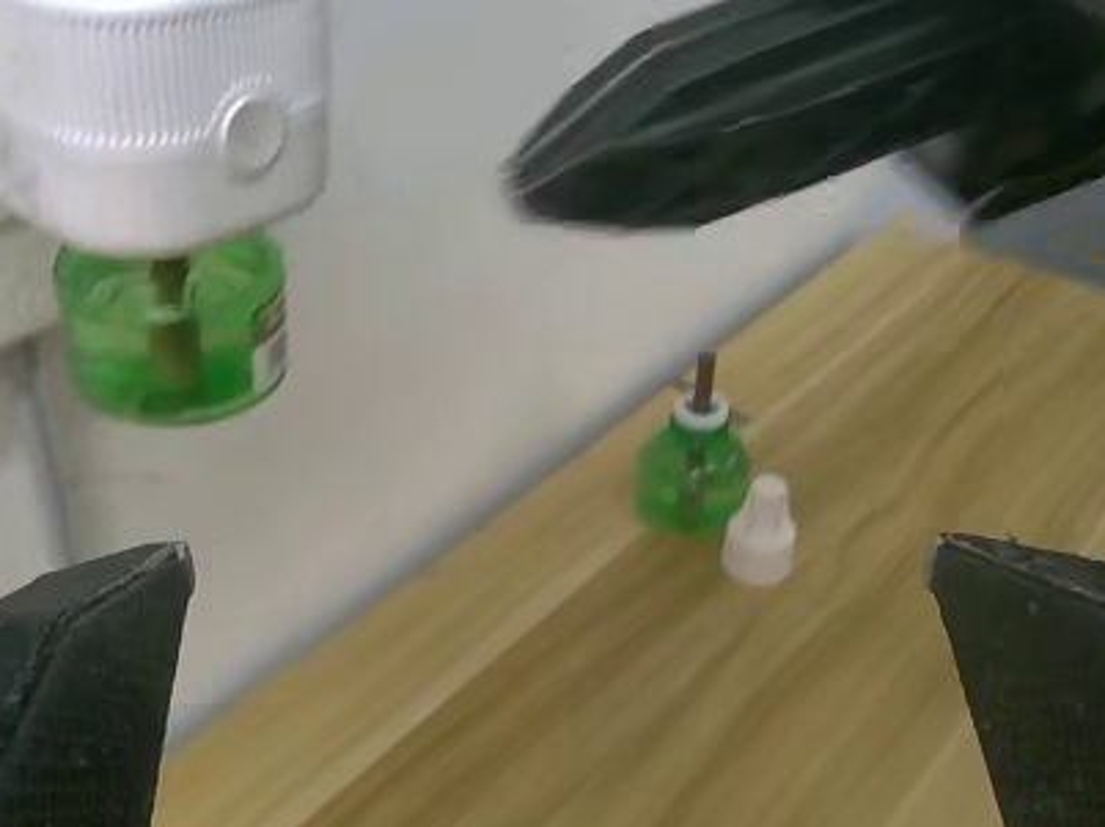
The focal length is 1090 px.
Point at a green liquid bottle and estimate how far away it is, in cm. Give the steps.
Location: (691, 476)
Edge pixels: (695, 410), (695, 531)
Size in the image = 531 - 410 = 121 px
Real size: about 5.1 cm
Distance = focal length * real size / size in the image = 1090 * 5.1 / 121 = 45.9 cm
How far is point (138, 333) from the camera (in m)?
0.20
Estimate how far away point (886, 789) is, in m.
0.36
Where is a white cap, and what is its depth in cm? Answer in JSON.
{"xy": [760, 537], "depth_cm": 42.7}
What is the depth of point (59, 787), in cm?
7.0
